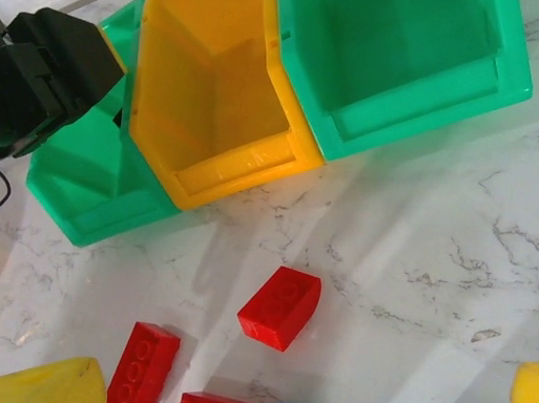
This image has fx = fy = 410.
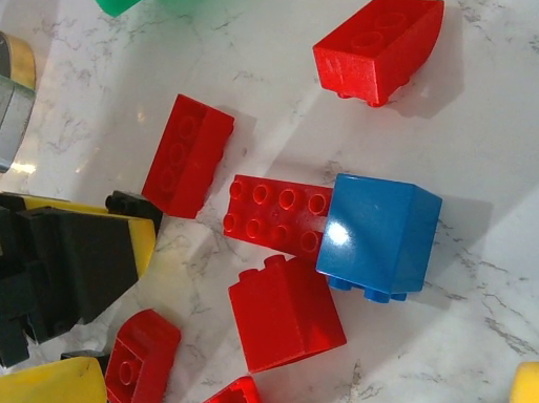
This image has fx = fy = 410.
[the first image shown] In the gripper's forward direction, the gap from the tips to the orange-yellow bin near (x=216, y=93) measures 317 mm.
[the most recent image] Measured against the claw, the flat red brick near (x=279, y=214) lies left.
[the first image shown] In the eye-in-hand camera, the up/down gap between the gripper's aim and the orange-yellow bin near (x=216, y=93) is 22 mm up.
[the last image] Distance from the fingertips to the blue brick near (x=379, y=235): 65 mm.
